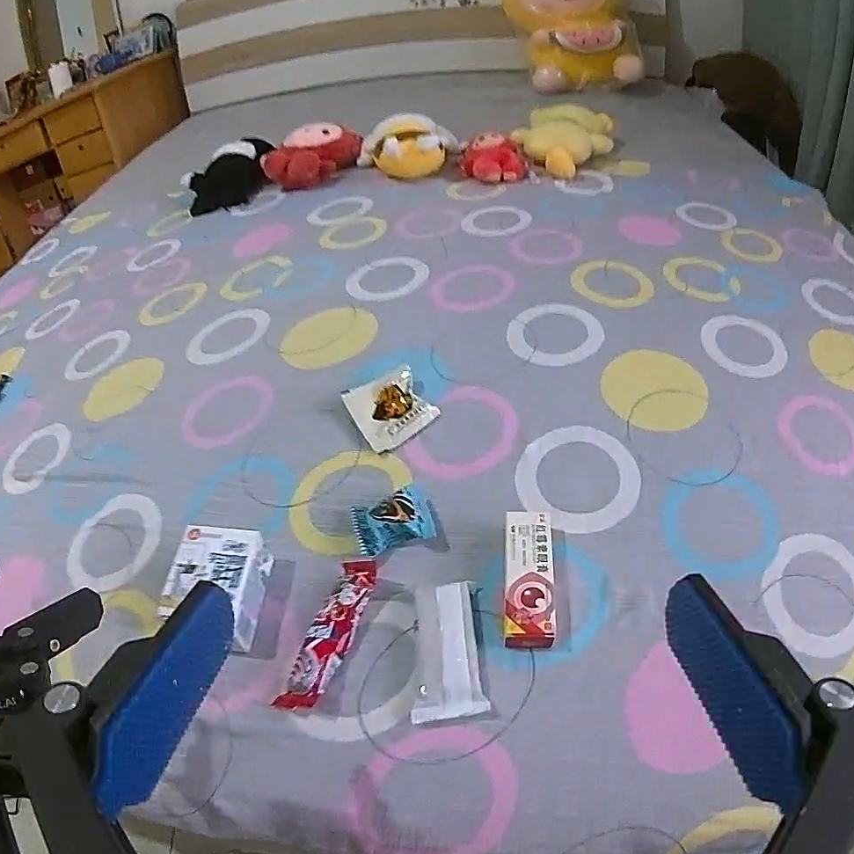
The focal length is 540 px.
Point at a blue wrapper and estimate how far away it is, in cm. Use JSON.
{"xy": [397, 519], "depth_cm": 39.4}
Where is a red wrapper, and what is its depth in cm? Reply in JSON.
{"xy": [329, 638], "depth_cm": 33.7}
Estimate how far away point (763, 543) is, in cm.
37.6
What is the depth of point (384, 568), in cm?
39.5
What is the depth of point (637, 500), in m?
0.419
